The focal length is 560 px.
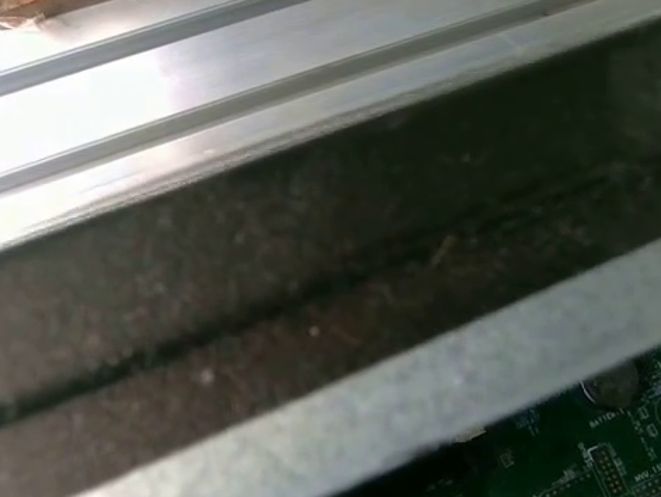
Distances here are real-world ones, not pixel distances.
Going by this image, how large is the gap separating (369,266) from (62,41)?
0.23m

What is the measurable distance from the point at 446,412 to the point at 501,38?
239 millimetres

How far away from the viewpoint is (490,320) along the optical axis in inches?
1.23

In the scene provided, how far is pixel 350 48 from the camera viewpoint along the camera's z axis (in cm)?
23.0

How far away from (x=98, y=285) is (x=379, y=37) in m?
0.23

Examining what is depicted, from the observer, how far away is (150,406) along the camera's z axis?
28mm

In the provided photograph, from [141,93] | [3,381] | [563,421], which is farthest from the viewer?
[141,93]

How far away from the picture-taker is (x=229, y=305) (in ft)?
0.10

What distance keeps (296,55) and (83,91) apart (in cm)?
8.4

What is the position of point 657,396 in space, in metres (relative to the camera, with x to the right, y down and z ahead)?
(0.110, 0.050, 0.185)

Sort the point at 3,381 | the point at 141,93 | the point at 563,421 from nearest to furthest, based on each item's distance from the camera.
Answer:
the point at 3,381
the point at 563,421
the point at 141,93

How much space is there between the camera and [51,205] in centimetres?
20.2

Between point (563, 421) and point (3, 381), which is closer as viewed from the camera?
point (3, 381)

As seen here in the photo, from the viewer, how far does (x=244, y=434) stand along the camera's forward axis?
0.03 meters

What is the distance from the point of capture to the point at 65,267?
0.092 ft

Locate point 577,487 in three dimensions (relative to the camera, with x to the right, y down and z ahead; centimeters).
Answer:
(7.9, 7.7, 17.4)

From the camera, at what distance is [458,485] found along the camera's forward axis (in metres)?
0.17

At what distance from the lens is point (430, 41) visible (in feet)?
0.77

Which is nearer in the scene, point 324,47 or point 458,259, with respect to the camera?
point 458,259

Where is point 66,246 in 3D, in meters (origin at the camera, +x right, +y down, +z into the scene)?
(-0.014, 0.000, 0.028)

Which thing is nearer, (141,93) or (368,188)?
(368,188)

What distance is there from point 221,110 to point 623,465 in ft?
0.62

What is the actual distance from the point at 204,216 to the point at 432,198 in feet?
0.04
